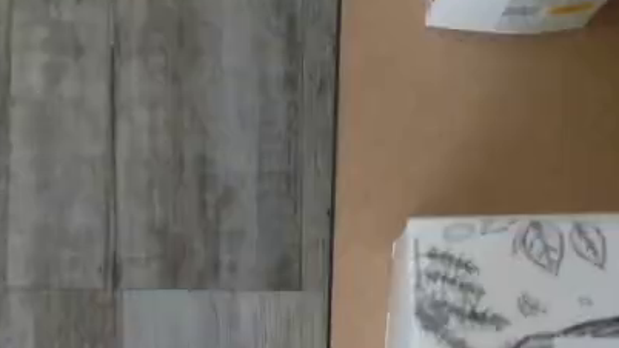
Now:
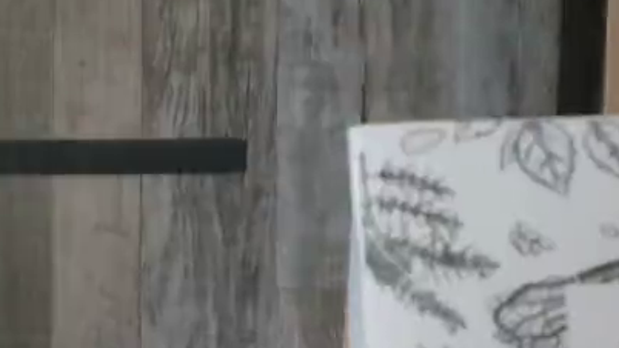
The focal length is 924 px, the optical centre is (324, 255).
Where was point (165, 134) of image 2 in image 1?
out of view
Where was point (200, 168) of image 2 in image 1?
out of view
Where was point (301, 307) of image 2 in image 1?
[35, 309]
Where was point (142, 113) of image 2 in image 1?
out of view
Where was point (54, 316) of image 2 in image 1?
out of view
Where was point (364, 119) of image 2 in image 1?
[112, 88]
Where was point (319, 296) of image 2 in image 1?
[57, 296]
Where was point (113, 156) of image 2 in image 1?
out of view
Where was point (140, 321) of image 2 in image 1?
out of view
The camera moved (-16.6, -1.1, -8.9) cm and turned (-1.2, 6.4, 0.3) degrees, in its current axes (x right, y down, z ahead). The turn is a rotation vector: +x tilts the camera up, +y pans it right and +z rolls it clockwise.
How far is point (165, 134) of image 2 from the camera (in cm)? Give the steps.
Same point in image 1: out of view, so can't triangulate
Estimated depth ≈ 49.5 cm
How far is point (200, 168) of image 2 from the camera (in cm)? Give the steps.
Same point in image 1: out of view, so can't triangulate
Estimated depth ≈ 49.6 cm
